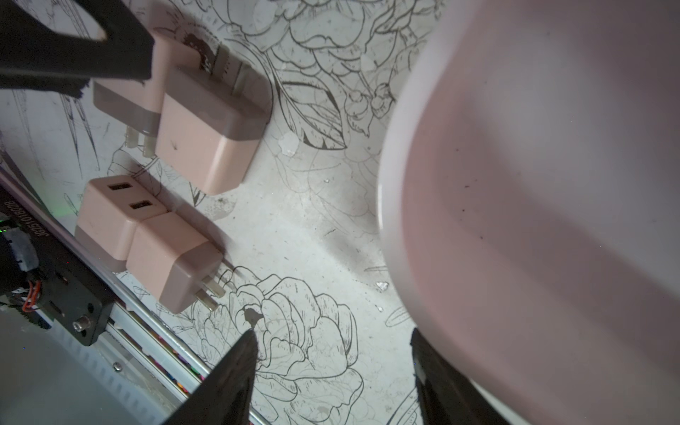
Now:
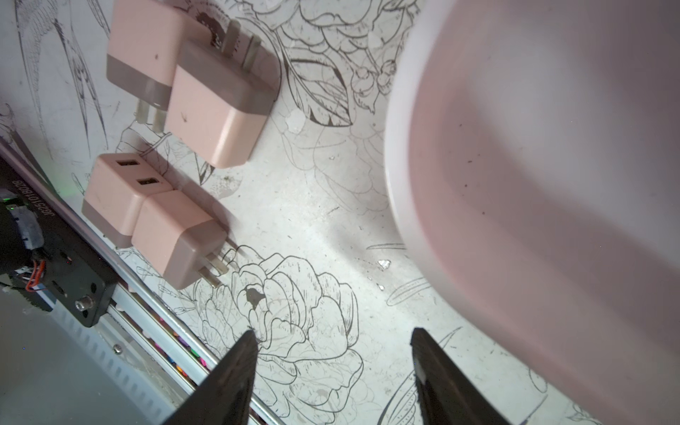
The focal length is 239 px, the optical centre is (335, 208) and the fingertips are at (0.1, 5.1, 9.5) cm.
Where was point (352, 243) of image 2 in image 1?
[349, 265]
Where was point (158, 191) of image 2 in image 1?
[151, 215]
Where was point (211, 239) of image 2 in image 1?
[206, 263]
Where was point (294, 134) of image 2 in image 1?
[287, 157]
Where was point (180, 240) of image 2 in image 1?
[175, 266]
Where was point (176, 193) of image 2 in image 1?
[170, 215]
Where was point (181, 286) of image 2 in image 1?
[178, 310]
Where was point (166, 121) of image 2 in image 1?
[156, 148]
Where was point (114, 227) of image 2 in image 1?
[108, 252]
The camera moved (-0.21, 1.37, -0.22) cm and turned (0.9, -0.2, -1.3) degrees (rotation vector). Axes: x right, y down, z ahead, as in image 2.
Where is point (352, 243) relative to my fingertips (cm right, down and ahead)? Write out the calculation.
Match in image 1: (349, 265)
Lens distortion: small
Without the rotation = (349, 265) rotated by (-0.9, 0.2, 1.3) degrees = (349, 269)
Parallax in y = 269 − 243 = 26 px
Pixels from centre = 269 − 208 = 61 px
Depth = (focal length × move down − pixels from centre × move ahead) ÷ parallax = (239 × 1.37 − 61 × (-0.22)) ÷ 26 = (327.43 − (-13.42)) ÷ 26 = 340.85 ÷ 26 = 13.1 cm
Right of the camera = (x − centre x) × depth ÷ focal length = (352 − 335) × 13.1 ÷ 239 = 0.9 cm
Down from the camera = (y − centre y) × depth ÷ focal length = (243 − 208) × 13.1 ÷ 239 = 1.9 cm
Offset = (right, down, depth) − fingertips = (0.9, 1.9, 13.1) − (0.1, 5.1, 9.5) = (0.8, -3.2, 3.6) cm
Between the fingers? no
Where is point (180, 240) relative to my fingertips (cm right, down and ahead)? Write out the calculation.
Match in image 1: (175, 266)
Lens distortion: small
Without the rotation = (175, 266) rotated by (-0.9, 0.2, 1.3) degrees = (174, 266)
Parallax in y = 266 − 240 = 26 px
Pixels from centre = 266 − 208 = 58 px
Depth = (focal length × move down − pixels from centre × move ahead) ÷ parallax = (239 × 1.37 − 58 × (-0.22)) ÷ 26 = (327.43 − (-12.76)) ÷ 26 = 340.19 ÷ 26 = 13.1 cm
Right of the camera = (x − centre x) × depth ÷ focal length = (180 − 335) × 13.1 ÷ 239 = -8.5 cm
Down from the camera = (y − centre y) × depth ÷ focal length = (240 − 208) × 13.1 ÷ 239 = 1.8 cm
Offset = (right, down, depth) − fingertips = (-8.5, 1.8, 13.1) − (0.1, 5.1, 9.5) = (-8.6, -3.3, 3.6) cm
Between the fingers? no
